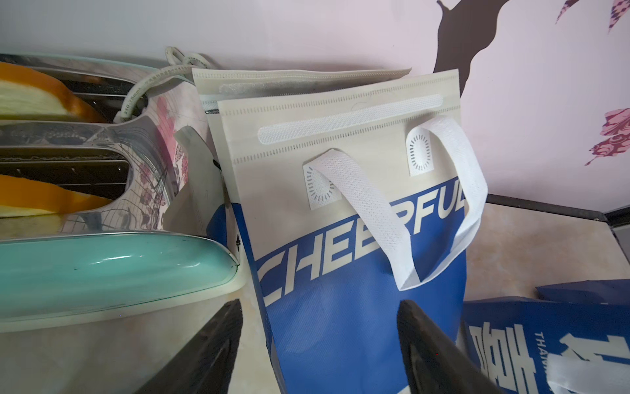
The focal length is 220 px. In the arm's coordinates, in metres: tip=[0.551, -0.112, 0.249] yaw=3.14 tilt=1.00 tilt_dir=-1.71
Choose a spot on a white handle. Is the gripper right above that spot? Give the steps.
White handle: pixel (335, 164)
Where the gripper would land: (301, 317)
Offset right in the image: about 0.012 m
Offset up in the image: about 0.077 m
Image right, in the arm's axes = (cos(yaw), sin(yaw)) = (cos(3.14), sin(3.14)) = (-1.000, 0.002)
Image up, in the arm's axes = (-sin(yaw), cos(yaw)) = (-0.002, -1.000)
Move = offset right * image right + offset up * image up = 0.012 * (-1.000, 0.002) + 0.077 * (-0.002, -1.000) = (-0.012, -0.077) m
New position = tip + move = (0.551, -0.112) + (-0.012, -0.077) = (0.539, -0.189) m
Length of the move = sqrt((-0.012)^2 + (-0.077)^2) = 0.078 m
Lined up (within 0.02 m)? 0.078 >= 0.02, so no
